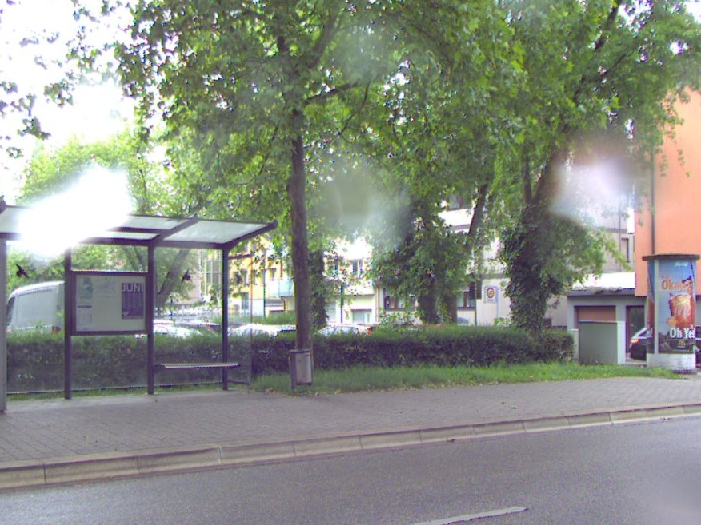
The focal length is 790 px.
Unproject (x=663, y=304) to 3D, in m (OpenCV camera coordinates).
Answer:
(8.56, 1.16, 23.75)

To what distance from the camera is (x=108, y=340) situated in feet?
48.0

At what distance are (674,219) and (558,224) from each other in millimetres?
15583

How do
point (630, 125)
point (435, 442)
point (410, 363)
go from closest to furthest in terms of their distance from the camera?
1. point (435, 442)
2. point (410, 363)
3. point (630, 125)

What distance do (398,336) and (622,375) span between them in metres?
4.83

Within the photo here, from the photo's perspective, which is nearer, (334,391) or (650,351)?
(334,391)

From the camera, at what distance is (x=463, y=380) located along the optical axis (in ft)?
50.3

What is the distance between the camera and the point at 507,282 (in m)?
23.0

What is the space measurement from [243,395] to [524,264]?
12453 mm

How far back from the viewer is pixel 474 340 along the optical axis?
21057 millimetres

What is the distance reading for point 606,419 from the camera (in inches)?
487

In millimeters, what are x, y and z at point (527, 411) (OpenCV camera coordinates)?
(2474, 2073, 11794)

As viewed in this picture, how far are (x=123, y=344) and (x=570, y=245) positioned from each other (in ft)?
40.4

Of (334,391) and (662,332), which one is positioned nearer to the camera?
(334,391)

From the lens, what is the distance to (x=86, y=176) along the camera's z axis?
42.2 m

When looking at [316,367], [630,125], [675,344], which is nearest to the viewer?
[316,367]

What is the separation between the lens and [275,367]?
17417 millimetres

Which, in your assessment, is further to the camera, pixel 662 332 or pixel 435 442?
pixel 662 332

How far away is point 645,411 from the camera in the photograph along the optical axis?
1348 centimetres

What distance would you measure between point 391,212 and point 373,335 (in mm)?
10268

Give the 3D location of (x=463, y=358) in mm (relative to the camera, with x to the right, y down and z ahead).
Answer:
(2798, 2372, 20828)

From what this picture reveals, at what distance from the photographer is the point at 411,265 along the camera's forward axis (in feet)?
86.9

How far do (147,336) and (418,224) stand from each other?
1253cm
